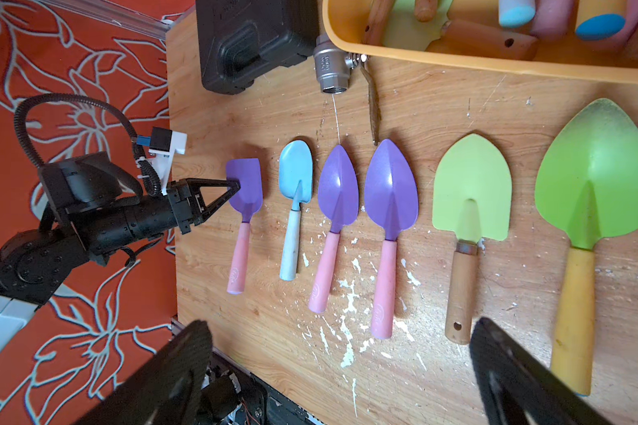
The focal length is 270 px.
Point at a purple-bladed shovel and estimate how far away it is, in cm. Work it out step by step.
Pixel: (337, 191)
Opposite edges: (331, 283), (342, 147)
Apparent size = √((342 - 331)² + (283 - 147)²) = 136 px
Physical size ≈ 17.5 cm
Depth = focal length × physical size / apparent size = 270 × 17.5 / 136 = 34.7 cm
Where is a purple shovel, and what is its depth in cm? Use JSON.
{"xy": [242, 169], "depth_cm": 47.6}
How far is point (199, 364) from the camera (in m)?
0.090
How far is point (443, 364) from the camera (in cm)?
30.4
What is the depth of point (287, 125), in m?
0.446
